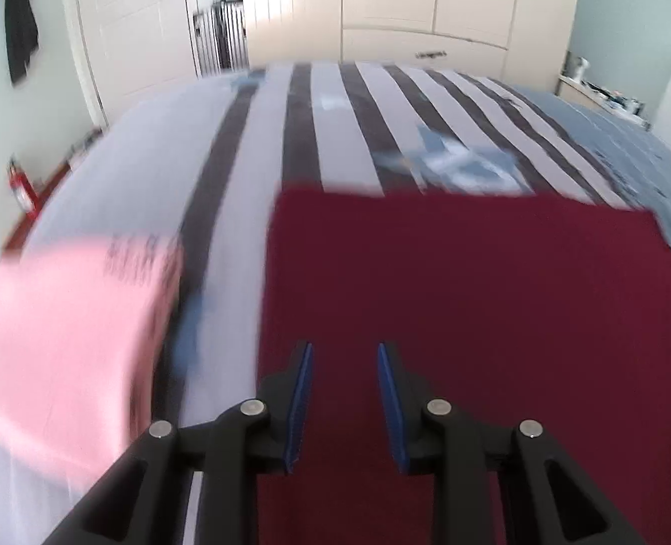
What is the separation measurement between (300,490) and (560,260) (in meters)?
0.272

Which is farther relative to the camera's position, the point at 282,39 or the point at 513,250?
the point at 282,39

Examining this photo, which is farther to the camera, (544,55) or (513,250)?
(544,55)

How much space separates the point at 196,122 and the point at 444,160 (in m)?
0.364

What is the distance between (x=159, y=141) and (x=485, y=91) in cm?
61.9

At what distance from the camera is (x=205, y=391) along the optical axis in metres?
0.167

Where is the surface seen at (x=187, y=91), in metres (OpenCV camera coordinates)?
(-0.315, -0.374, 0.501)

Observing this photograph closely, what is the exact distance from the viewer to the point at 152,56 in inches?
45.17

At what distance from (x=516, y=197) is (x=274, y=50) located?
1.259 metres

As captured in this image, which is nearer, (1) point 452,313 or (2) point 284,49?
(1) point 452,313

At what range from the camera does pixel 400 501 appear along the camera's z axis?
0.125 metres

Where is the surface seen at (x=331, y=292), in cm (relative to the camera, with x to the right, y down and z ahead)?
(-0.3, 1.4, 20.9)

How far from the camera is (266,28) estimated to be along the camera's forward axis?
0.957 m

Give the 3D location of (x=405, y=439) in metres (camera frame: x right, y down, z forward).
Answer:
(0.017, 0.042, 0.067)

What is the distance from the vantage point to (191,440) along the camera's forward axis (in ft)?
0.208

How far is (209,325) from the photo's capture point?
19.5 cm

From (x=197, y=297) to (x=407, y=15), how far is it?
4.558ft

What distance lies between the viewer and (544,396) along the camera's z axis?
0.494 ft

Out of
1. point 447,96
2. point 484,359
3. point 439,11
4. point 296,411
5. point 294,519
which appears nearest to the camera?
point 296,411

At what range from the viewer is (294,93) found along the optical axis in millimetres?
445

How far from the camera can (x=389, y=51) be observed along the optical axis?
1.070 m

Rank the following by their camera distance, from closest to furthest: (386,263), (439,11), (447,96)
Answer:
(386,263) → (447,96) → (439,11)

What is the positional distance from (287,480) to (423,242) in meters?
0.194
